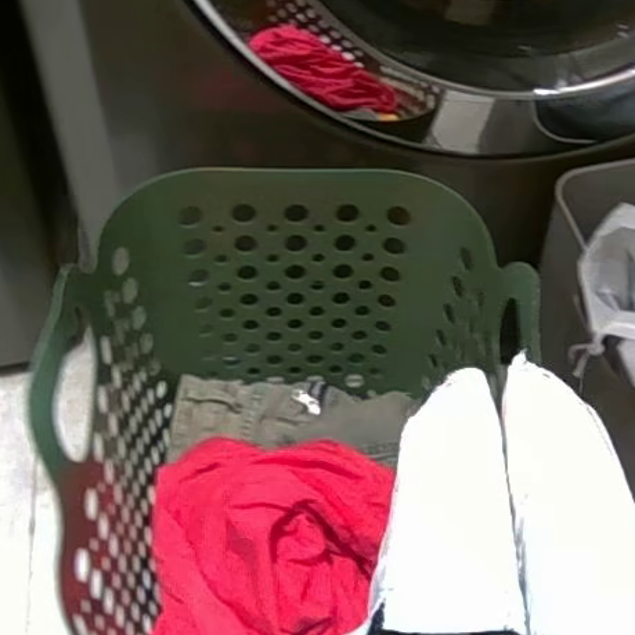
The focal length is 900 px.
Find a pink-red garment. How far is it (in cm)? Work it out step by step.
Location: (293, 51)
Opposite edges: (262, 31), (384, 114)
Size in the image = sqrt((384 - 262)^2 + (114 - 31)^2) = 148 px
Real size: about 10.4 cm
Distance = focal length * real size / size in the image = 900 * 10.4 / 148 = 63.2 cm
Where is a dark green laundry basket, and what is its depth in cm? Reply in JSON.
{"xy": [275, 273], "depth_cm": 71.9}
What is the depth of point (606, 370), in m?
0.630
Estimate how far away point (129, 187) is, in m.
0.683
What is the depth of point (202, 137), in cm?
65.7
